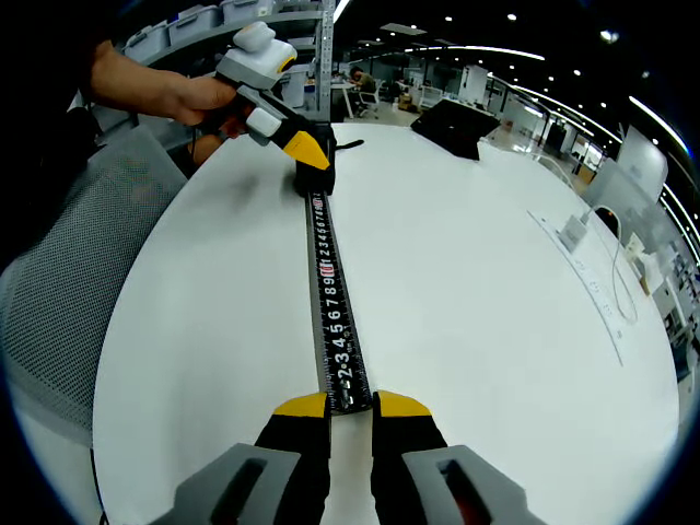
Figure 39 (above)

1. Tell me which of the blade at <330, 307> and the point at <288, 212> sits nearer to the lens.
The blade at <330, 307>
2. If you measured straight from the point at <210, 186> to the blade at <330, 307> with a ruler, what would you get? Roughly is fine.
291mm
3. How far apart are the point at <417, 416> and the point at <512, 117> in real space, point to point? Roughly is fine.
6088mm
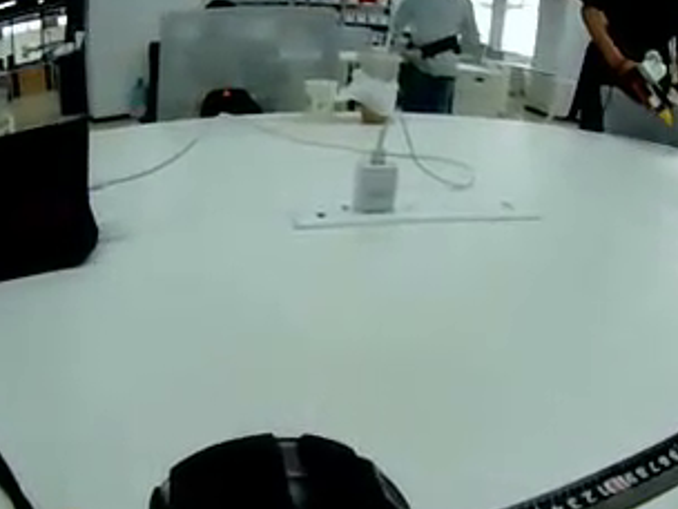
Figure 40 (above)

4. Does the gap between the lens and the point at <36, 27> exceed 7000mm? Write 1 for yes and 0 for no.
0
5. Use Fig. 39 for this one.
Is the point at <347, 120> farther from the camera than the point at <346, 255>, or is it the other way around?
The point at <347, 120>
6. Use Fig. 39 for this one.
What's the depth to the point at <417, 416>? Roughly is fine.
79mm
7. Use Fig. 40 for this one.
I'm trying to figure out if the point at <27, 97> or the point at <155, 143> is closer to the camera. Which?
The point at <155, 143>
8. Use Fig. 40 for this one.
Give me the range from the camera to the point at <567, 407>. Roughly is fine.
260mm
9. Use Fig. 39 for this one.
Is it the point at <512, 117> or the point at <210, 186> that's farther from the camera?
The point at <512, 117>
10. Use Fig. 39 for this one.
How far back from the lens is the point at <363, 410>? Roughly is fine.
113mm
